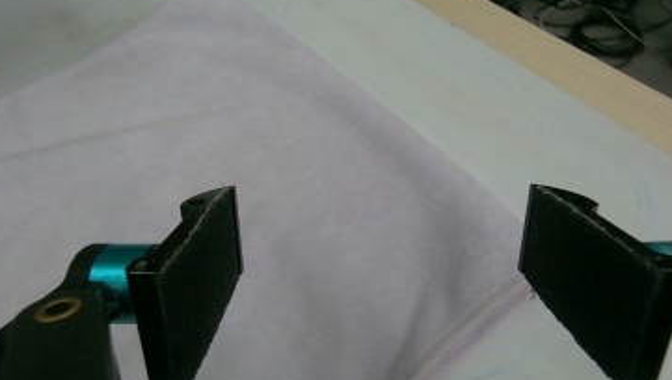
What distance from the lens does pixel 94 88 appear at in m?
0.316

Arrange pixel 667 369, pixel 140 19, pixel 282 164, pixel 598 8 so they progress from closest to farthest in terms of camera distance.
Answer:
1. pixel 667 369
2. pixel 282 164
3. pixel 140 19
4. pixel 598 8

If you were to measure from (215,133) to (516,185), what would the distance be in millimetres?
198

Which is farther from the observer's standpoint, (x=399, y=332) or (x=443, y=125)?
(x=443, y=125)

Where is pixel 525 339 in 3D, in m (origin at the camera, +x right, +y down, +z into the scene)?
(0.092, 0.072, 0.193)

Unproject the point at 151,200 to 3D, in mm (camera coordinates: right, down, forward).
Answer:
(-113, 6, 249)

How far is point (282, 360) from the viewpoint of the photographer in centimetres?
19.3

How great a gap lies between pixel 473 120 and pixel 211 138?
178 mm

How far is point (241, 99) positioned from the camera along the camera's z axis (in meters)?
0.296

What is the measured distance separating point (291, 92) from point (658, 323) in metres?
0.264

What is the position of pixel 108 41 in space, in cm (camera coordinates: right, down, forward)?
(-19.7, -12.8, 35.2)

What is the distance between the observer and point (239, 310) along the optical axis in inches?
8.18

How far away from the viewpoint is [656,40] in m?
1.207

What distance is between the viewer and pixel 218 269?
0.088 metres

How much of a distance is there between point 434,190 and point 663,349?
7.00 inches

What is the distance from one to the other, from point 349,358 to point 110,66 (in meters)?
0.298

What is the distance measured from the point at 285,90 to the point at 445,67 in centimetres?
12.1

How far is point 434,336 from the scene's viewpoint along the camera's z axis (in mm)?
196

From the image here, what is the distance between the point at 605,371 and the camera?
73 millimetres

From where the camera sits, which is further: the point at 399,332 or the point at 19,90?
the point at 19,90

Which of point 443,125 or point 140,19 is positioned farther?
point 140,19

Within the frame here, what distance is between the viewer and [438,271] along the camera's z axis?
21.4 centimetres

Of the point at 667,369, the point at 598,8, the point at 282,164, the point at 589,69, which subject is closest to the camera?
the point at 667,369
